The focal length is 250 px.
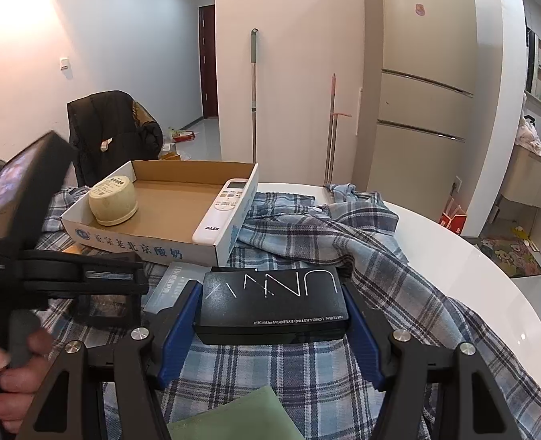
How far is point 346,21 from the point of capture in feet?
3.55

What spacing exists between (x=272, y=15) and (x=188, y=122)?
9.265ft

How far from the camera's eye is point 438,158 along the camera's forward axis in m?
1.02

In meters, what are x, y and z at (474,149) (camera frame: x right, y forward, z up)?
(1.217, 1.053, 0.423)

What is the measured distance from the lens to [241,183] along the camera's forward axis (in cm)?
34.9

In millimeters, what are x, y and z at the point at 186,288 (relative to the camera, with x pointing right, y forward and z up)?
(-37, 103, -31)

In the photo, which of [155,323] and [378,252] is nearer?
[155,323]

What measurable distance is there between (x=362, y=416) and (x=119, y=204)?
349 mm

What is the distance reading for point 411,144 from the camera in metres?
1.02

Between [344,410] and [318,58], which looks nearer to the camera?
[344,410]

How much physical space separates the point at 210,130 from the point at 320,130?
92.86 inches

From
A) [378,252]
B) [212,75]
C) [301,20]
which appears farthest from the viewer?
[212,75]

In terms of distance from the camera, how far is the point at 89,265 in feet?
0.34

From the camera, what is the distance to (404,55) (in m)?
0.79

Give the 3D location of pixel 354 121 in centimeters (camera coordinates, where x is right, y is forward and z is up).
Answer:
(53.9, 143.6, 63.5)

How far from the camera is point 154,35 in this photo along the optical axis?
2.17 meters

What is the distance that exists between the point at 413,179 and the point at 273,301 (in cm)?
128.5

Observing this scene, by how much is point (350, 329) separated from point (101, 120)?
1603 mm

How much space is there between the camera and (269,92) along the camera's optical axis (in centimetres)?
142.2

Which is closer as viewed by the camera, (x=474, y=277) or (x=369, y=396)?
(x=369, y=396)

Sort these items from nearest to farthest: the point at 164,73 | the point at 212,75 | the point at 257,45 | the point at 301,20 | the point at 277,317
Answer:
1. the point at 277,317
2. the point at 301,20
3. the point at 257,45
4. the point at 164,73
5. the point at 212,75

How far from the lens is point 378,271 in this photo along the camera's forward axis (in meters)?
0.19

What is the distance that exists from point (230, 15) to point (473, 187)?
73.18 inches
